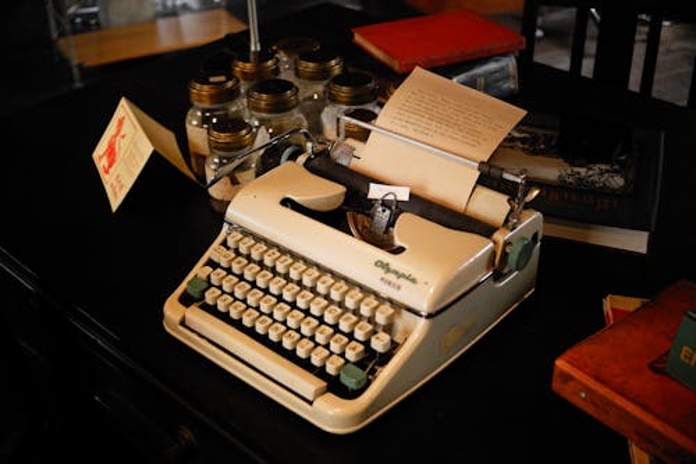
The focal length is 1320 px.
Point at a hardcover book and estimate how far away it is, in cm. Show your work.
Location: (589, 177)
Edge pixels: (505, 138), (656, 209)
Span in pixels = √((656 - 505)² + (209 - 138)²) = 167 px
True span ≈ 19.6 cm
Distance = focal length · true span / span in pixels = 1320 · 19.6 / 167 = 154.9 cm
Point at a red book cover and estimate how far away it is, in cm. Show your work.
Location: (436, 39)
Edge pixels: (355, 42), (524, 36)
Span in pixels = √((524 - 355)² + (42 - 36)²) = 169 px
True span ≈ 24.1 cm
Distance = focal length · true span / span in pixels = 1320 · 24.1 / 169 = 188.2 cm
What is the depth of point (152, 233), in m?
1.596
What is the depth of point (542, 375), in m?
1.356
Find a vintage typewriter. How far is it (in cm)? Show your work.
Location: (348, 290)
Edge pixels: (164, 312), (535, 265)
Span in pixels = √((535 - 164)² + (312 - 265)²) = 374 px
True span ≈ 38.4 cm
Distance = focal length · true span / span in pixels = 1320 · 38.4 / 374 = 135.5 cm
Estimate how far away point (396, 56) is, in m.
1.841
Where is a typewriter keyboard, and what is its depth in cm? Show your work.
Location: (291, 316)
Edge pixels: (196, 272), (386, 361)
Span in pixels = √((386 - 196)² + (361 - 272)²) = 210 px
True span ≈ 21.4 cm
Distance = focal length · true span / span in pixels = 1320 · 21.4 / 210 = 134.5 cm
